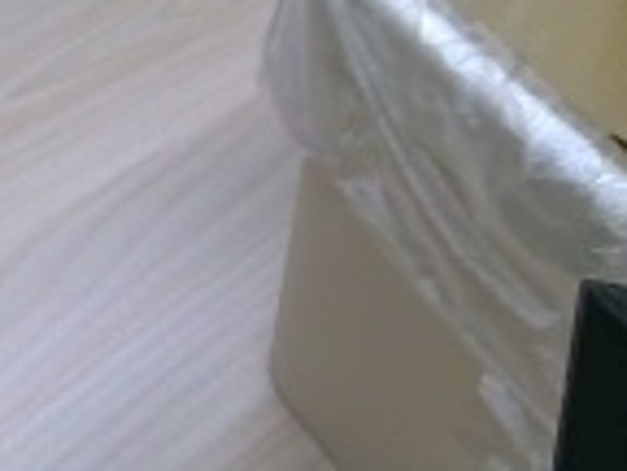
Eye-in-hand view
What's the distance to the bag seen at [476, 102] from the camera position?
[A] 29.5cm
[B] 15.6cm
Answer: [B]
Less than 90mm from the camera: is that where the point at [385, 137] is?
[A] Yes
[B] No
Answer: [B]
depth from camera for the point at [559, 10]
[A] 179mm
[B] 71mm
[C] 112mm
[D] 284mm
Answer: [D]
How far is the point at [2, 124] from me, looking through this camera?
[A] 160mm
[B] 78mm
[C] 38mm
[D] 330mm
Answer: [D]
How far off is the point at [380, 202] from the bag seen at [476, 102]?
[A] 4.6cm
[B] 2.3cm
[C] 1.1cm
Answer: [B]
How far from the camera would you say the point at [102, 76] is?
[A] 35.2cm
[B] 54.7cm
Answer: [A]
